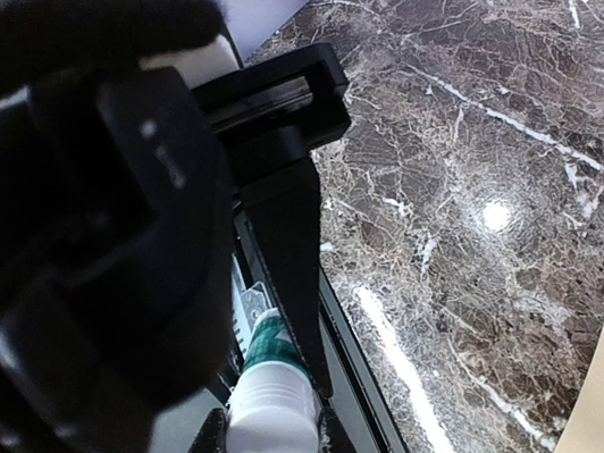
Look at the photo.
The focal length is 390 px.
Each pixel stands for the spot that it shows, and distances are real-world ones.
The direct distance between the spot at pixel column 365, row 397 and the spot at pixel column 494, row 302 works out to 0.114m.
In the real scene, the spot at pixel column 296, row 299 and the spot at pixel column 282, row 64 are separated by 0.061m, point to point.
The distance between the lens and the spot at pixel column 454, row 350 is 0.240m.
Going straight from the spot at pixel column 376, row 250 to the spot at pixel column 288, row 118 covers 0.221m.
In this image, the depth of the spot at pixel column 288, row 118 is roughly 0.101m.
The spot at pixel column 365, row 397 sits 0.264m from the camera.
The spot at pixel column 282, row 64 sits 0.090m from the camera.
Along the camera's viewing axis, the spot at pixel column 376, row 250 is 0.308m out.
